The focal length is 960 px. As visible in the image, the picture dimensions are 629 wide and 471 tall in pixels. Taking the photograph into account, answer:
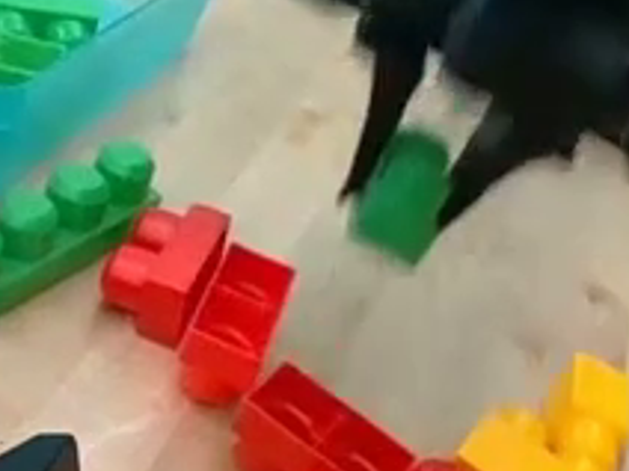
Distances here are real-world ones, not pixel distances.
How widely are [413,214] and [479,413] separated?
11.7 centimetres

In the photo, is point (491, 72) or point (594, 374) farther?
point (594, 374)

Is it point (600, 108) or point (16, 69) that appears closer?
point (600, 108)

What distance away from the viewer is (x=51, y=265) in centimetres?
40.1

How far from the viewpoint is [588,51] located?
0.997ft

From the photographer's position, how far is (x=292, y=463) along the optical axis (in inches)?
13.77

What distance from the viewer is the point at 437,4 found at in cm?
35.9

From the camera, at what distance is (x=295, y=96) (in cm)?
62.3

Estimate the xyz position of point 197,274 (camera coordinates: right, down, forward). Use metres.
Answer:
(-0.049, 0.017, 0.403)

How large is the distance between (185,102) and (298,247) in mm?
127

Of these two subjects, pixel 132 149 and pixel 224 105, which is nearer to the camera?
pixel 132 149

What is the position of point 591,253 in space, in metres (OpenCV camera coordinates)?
(0.174, 0.012, 0.608)

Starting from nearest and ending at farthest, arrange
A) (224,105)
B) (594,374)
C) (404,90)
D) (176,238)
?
1. (404,90)
2. (176,238)
3. (594,374)
4. (224,105)

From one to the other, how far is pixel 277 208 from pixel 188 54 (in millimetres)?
146

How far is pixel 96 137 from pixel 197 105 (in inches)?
3.16

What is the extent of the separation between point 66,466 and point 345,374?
341 mm

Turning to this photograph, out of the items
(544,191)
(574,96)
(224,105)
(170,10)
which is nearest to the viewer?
(574,96)

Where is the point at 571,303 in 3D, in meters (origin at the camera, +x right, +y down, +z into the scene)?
(0.148, 0.040, 0.557)

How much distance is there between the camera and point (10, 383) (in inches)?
14.31

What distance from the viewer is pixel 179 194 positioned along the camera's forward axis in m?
0.497

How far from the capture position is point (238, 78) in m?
0.613

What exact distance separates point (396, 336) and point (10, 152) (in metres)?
0.200

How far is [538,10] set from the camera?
1.026 feet
